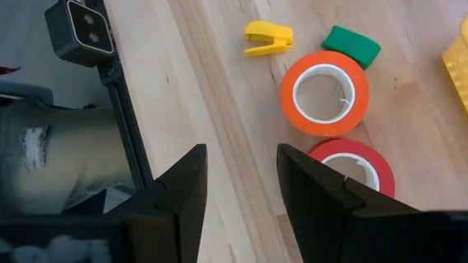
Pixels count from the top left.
The yellow bin at (x=465, y=56) or the orange tape roll at (x=324, y=63) — which is the hand nearer to?
Answer:
the orange tape roll
How big is the sideways gap from the hand to the red tape roll at (x=333, y=148), and which way?
Answer:
right by 6.7 centimetres
From the tips of the fingers, how far forward along the approach axis is the red tape roll at (x=333, y=148)?
Answer:
7.2 centimetres
